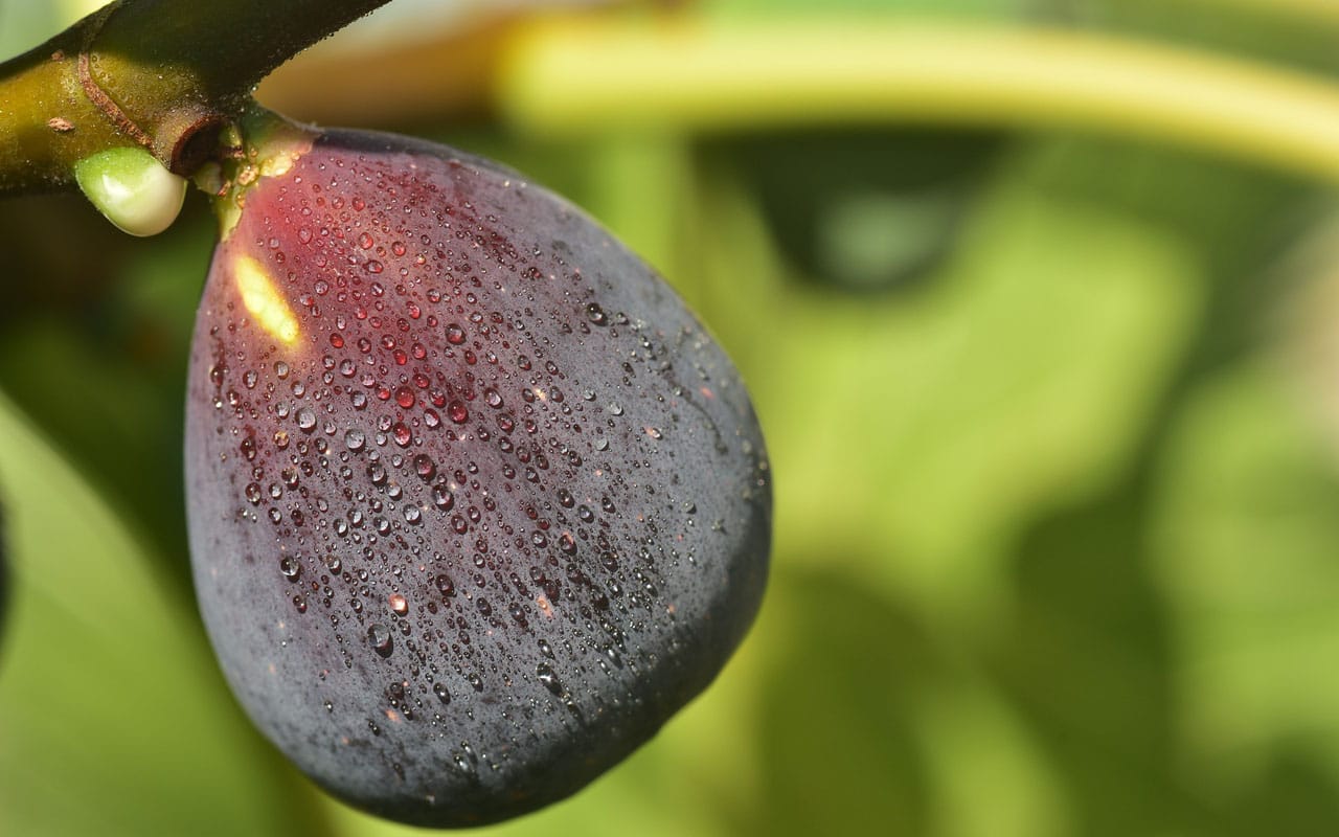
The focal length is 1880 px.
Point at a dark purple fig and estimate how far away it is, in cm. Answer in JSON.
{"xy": [459, 482], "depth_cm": 13.3}
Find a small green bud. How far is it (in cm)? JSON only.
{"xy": [132, 189], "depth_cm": 12.4}
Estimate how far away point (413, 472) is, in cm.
13.3
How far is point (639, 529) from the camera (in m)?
0.138
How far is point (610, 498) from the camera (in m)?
0.136
